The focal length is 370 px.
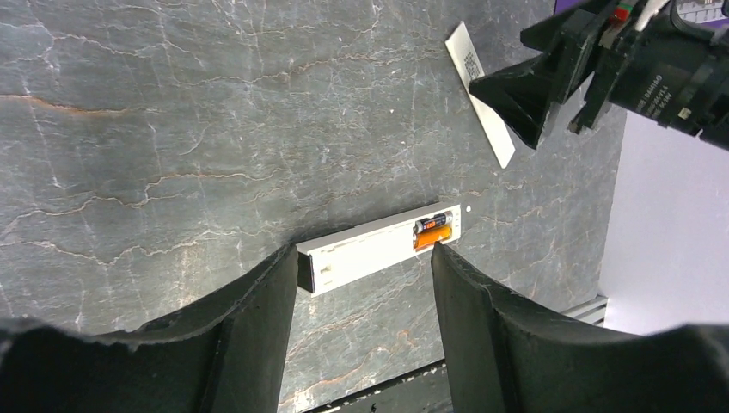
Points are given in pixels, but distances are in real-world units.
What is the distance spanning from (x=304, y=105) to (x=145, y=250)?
0.117 meters

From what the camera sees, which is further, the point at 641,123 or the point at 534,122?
the point at 641,123

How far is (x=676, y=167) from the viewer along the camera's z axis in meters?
0.649

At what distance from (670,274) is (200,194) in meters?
0.790

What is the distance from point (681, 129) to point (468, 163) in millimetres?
157

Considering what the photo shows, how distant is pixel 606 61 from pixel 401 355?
0.265 m

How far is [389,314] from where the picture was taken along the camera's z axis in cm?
30.3

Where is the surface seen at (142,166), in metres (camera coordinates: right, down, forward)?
(-0.107, -0.019, 0.172)

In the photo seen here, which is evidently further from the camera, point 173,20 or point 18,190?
point 173,20

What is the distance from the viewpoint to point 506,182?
15.79 inches

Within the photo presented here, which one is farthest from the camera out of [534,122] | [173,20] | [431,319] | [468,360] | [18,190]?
[431,319]

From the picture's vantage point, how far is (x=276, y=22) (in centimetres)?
20.6

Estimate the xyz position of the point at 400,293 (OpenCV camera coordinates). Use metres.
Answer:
(0.025, 0.072, 0.308)

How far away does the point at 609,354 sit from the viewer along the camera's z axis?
0.043 meters

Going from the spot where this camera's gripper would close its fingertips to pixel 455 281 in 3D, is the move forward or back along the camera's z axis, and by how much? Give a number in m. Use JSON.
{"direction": "back", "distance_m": 0.039}

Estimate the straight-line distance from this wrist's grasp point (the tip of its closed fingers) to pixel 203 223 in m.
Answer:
0.097

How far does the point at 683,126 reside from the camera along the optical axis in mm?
222

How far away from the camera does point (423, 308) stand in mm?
332

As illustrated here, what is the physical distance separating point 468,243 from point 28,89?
13.03 inches

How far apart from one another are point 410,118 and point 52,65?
21.2cm

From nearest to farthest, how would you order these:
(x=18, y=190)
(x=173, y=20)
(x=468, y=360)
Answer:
(x=468, y=360) → (x=18, y=190) → (x=173, y=20)

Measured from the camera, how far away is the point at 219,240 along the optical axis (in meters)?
0.201

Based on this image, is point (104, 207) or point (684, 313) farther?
point (684, 313)

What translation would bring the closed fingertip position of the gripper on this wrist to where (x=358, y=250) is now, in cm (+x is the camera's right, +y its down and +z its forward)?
(-0.5, 0.9, 8.9)

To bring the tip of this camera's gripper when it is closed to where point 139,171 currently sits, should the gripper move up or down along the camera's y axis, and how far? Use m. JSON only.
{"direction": "up", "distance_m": 0.036}

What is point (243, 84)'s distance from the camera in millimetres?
198

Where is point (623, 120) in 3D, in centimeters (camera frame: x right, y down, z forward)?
(45.0, -15.4, 65.1)
